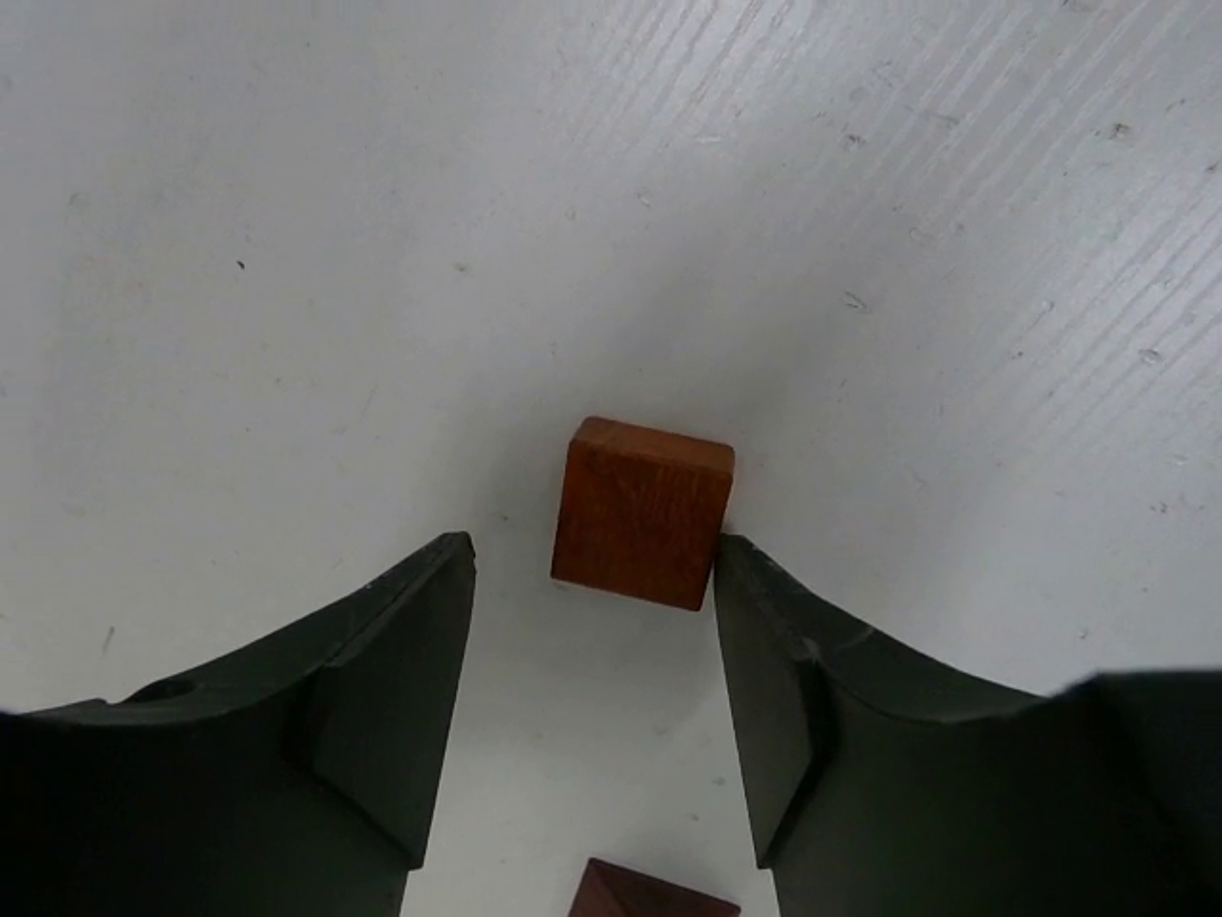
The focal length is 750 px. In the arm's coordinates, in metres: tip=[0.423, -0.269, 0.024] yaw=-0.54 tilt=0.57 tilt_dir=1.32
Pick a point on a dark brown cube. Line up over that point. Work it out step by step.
Dark brown cube: pixel (646, 491)
Spot straight below the gripper: (587, 550)
Offset right in the image ≈ 0.013 m
Offset up in the image ≈ 0.017 m
Image right, in the arm's axes = (cos(yaw), sin(yaw)) = (cos(-0.54), sin(-0.54)) = (0.858, -0.514)
Image up, in the arm's axes = (-sin(yaw), cos(yaw)) = (0.514, 0.858)
Move = offset right * image right + offset up * image up = 0.013 * (0.858, -0.514) + 0.017 * (0.514, 0.858) = (0.020, 0.008) m
Target = tip + move = (0.423, -0.269) + (0.020, 0.008) = (0.443, -0.261) m
Length of the move = sqrt(0.020^2 + 0.008^2) = 0.022 m
Lined up already (within 0.02 m)? 0.022 >= 0.02, so no
